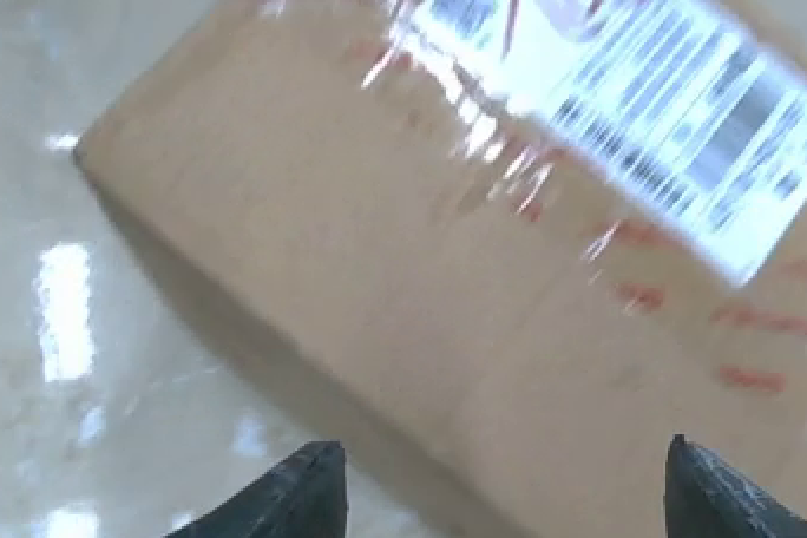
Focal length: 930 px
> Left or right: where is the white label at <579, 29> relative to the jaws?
right
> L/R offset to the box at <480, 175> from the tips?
0.8 centimeters to the left
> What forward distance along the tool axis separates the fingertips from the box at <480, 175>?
approx. 13.0 centimeters
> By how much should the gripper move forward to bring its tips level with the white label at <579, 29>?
approx. 18.1 centimeters
